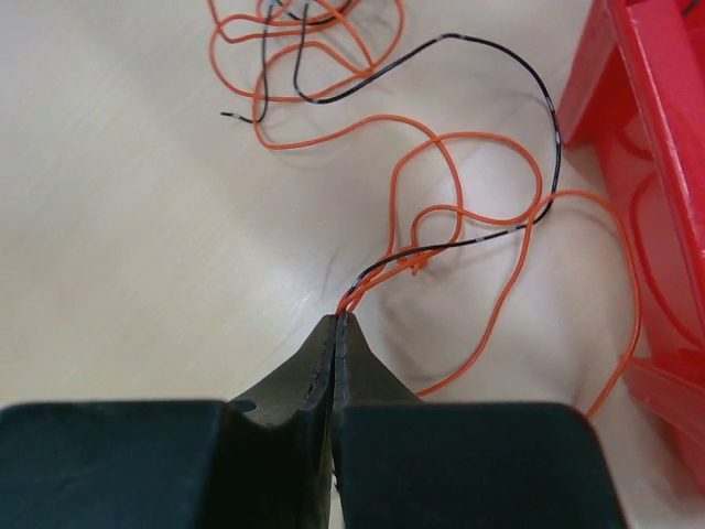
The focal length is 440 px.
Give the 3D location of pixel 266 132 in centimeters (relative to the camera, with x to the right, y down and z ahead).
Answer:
(-4.2, -6.4, 20.5)

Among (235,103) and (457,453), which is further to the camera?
(235,103)

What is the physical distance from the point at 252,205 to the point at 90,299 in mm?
107

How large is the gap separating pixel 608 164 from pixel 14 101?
0.32m

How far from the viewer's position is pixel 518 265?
6.48 inches

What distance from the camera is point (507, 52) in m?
0.17

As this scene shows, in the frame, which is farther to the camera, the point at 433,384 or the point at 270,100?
the point at 270,100

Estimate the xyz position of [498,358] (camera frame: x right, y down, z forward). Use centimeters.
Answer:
(5.4, 3.4, 16.5)

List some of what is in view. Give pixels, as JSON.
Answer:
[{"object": "cables", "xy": [418, 263]}]

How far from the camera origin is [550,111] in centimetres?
16.6

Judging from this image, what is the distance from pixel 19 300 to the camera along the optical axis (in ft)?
0.81

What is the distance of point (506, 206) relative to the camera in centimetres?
16.8

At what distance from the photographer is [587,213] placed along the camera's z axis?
15.9 centimetres

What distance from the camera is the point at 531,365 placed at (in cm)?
16.1

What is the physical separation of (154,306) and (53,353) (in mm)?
72

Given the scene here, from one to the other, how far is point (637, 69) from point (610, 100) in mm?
39

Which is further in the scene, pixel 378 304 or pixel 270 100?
pixel 270 100

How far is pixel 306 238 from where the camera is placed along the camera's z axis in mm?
194
